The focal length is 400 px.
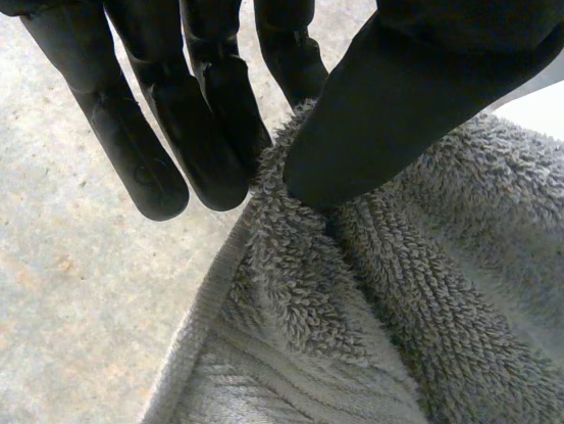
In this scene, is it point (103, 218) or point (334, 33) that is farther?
point (334, 33)

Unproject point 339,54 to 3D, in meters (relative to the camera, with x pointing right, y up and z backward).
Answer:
(0.120, 0.332, -0.850)

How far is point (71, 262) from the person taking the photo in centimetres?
65.2

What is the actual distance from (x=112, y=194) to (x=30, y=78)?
0.24 m

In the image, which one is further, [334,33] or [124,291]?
[334,33]

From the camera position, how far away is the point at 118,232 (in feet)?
2.23

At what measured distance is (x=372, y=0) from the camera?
890mm

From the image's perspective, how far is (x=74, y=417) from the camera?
24.97 inches

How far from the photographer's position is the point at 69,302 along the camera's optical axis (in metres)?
0.65

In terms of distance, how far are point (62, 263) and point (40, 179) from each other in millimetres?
144

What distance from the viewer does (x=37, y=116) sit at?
0.65m

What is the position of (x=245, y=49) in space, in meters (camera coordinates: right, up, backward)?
(-0.072, 0.319, -0.783)

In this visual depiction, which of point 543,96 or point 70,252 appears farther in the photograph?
point 543,96

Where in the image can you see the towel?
(390,314)

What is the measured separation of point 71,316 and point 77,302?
0.074ft

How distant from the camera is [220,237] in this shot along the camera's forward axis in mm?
737

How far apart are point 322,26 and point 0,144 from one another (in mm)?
648

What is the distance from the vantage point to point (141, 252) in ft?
2.26
